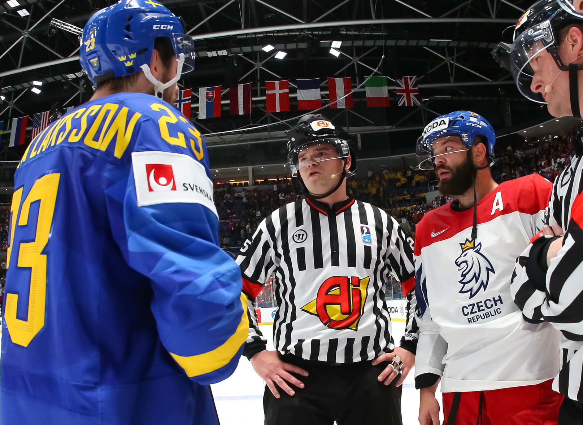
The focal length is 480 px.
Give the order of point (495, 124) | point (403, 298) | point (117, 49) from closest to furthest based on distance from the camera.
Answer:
point (117, 49) → point (403, 298) → point (495, 124)

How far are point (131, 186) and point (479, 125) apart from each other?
162 cm

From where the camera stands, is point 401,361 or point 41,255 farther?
point 401,361

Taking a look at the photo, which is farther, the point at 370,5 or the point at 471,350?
the point at 370,5

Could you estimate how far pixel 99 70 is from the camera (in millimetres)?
1250

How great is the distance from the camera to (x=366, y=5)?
12606 mm

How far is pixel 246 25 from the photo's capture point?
13.8 meters

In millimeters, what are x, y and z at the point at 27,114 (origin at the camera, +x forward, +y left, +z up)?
(17750, 9417, 3494)

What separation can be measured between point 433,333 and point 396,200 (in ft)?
45.0

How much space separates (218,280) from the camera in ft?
3.04

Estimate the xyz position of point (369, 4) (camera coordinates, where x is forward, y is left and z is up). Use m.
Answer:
(12.60, -2.03, 5.42)

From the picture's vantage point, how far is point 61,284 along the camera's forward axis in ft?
3.23

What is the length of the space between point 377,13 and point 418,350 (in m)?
12.7

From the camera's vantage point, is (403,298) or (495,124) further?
(495,124)

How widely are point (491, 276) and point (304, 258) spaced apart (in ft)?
2.53

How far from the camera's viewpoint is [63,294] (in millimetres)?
984

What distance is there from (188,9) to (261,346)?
1317cm

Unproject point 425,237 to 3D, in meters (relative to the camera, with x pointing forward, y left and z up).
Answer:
(1.99, -0.56, -0.11)

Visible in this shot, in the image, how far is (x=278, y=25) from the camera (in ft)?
42.2

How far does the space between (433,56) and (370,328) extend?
1558 centimetres

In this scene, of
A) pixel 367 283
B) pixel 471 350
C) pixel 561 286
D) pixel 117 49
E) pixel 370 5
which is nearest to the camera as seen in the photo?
pixel 561 286

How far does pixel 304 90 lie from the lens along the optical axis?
13602 millimetres

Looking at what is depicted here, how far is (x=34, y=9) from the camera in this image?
1291 cm
